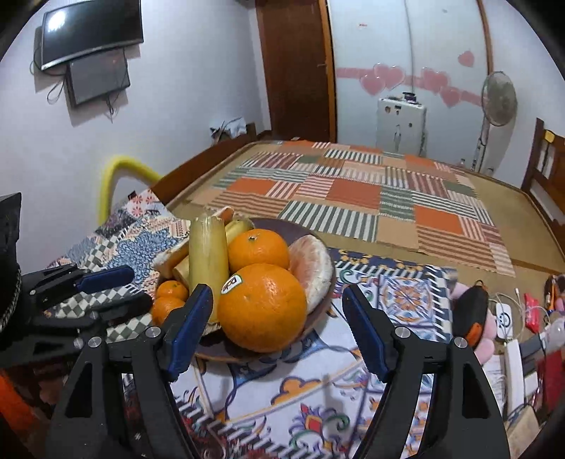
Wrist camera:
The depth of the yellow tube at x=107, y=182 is 99 cm.
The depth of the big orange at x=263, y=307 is 13 cm.
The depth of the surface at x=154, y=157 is 129 cm.
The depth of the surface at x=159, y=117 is 123 cm.
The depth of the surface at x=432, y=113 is 129 cm.
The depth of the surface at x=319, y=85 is 206 cm.
